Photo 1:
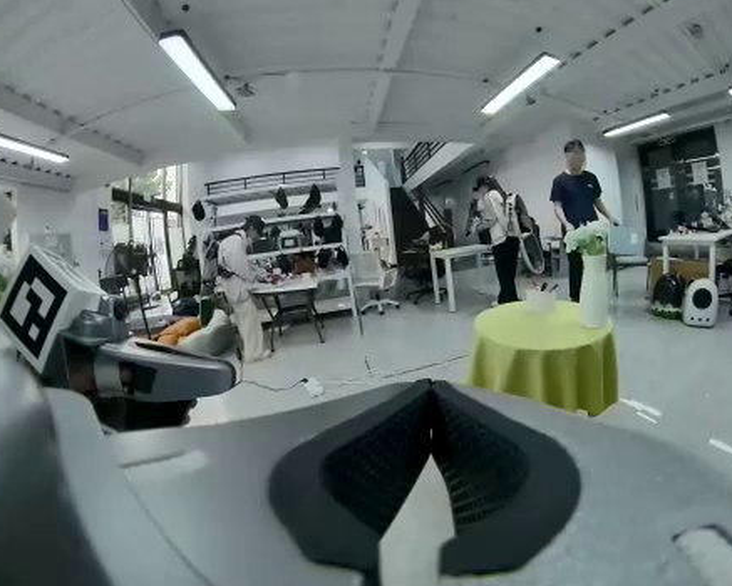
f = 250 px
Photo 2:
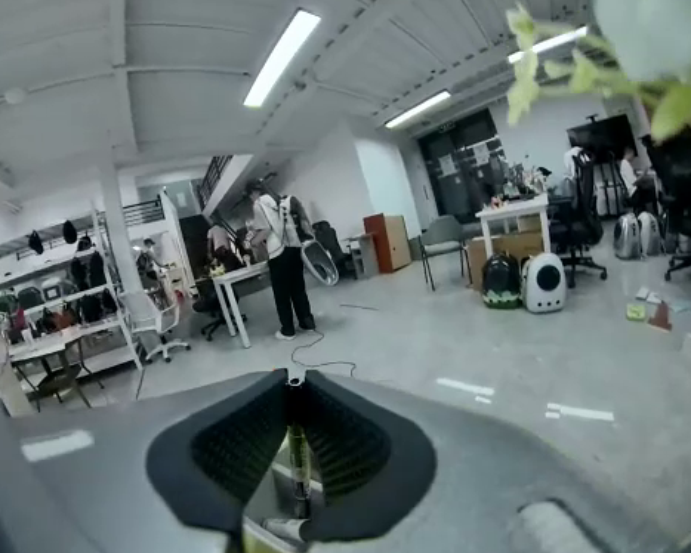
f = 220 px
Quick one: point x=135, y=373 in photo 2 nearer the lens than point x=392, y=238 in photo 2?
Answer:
Yes.
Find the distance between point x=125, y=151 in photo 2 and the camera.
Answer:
About 1.77 m.
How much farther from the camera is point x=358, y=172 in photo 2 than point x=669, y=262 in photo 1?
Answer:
2.25 m.
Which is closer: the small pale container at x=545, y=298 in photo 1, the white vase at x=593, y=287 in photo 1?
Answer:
The white vase.
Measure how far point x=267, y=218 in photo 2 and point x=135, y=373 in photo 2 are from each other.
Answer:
About 2.16 m.
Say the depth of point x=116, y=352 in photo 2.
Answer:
About 1.70 m.
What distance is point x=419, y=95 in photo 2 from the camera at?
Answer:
About 3.06 m.
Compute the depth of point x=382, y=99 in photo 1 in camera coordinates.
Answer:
About 2.51 m.
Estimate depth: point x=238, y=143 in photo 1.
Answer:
About 3.47 m.
